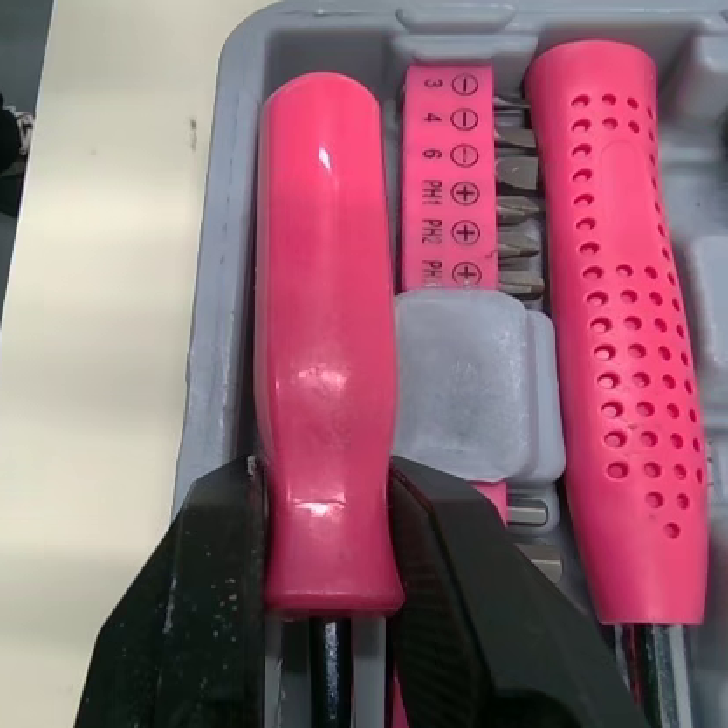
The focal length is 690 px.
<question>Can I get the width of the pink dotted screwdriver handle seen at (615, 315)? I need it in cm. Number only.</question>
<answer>2.1</answer>
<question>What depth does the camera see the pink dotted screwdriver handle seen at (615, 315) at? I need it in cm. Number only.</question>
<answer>10.7</answer>
